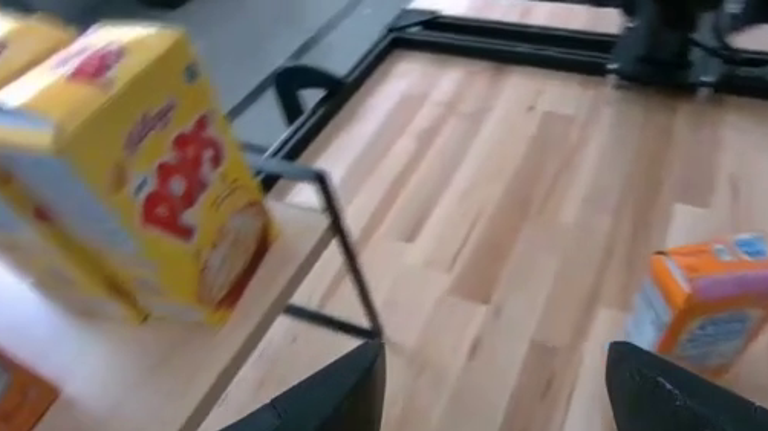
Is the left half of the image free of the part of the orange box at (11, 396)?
no
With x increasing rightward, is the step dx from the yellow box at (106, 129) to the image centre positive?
yes
